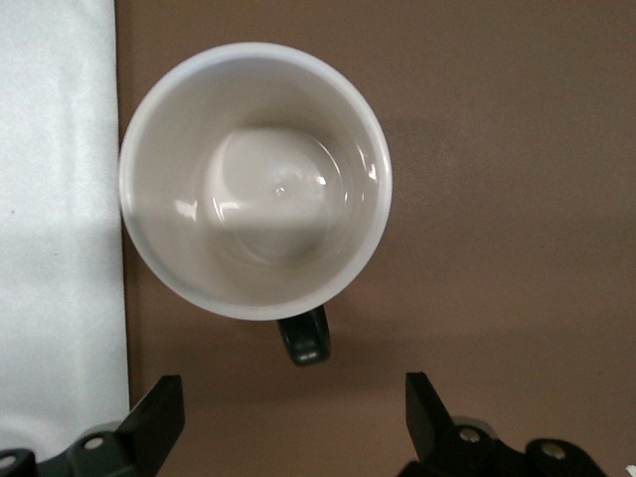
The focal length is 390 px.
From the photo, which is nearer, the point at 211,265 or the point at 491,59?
the point at 211,265

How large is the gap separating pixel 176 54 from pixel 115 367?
0.602 ft

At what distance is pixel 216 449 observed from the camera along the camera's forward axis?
0.232 m

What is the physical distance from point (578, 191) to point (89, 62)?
0.930ft

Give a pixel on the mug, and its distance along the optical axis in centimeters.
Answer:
(254, 178), 21.1 centimeters

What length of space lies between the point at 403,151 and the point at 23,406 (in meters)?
0.270

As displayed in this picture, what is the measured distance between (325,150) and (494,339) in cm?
14.7

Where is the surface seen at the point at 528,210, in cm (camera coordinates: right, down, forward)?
(11.8, -1.7, 21.8)

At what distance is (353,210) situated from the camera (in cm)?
19.4

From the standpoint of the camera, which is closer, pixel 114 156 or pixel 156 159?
pixel 156 159

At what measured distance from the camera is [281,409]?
0.229m

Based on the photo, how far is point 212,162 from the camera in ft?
0.674

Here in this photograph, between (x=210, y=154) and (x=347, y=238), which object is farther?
(x=210, y=154)

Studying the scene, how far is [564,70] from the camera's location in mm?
211

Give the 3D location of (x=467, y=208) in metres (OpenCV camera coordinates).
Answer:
(0.084, -0.018, 0.218)

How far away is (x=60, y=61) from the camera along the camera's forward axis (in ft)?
0.692

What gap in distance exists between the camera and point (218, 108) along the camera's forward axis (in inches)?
6.74

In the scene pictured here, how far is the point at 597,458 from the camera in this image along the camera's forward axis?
230 mm
